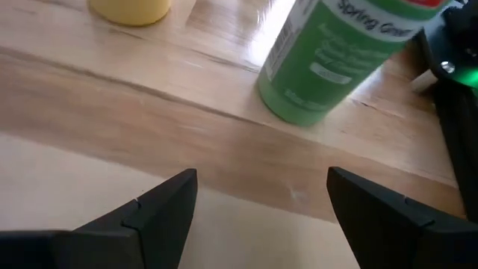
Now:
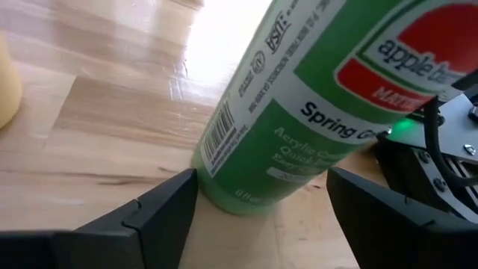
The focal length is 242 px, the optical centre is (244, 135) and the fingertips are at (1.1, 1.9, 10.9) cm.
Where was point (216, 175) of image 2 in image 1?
[273, 79]
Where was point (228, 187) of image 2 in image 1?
[280, 88]
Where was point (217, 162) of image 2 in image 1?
[275, 66]
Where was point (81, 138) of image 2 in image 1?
[199, 32]
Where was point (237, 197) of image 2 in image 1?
[285, 98]
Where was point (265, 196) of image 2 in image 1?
[309, 98]
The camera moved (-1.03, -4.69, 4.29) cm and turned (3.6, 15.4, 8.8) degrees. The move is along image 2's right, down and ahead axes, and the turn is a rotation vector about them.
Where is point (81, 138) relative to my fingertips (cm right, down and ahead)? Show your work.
Match in image 1: (199, 32)
Lens distortion: small
Without the rotation = (199, 32) rotated by (-3.6, -15.4, -8.8) degrees = (113, 54)
Disparity in y = 54 - 138 = -84 px
Pixels from centre = 54 - 135 = -81 px
Depth = (focal length * move down - pixels from centre * move ahead) / disparity = (242 * (-4.69) - (-81) * 4.29) / (-84) = (-1134.98 - (-347.49)) / (-84) = -787.49 / (-84) = 9.4 cm
Right of the camera = (x - centre x) * depth / focal length = (81 - 244) * 9.4 / 242 = -6.3 cm
Down from the camera = (y - centre y) * depth / focal length = (138 - 135) * 9.4 / 242 = 0.1 cm
From the fingertips = (right, down, depth) - fingertips = (-6.3, 0.1, 9.4) - (1.1, 1.9, 10.9) = (-7.4, -1.8, -1.5) cm
Is that point where the fingertips would close? no
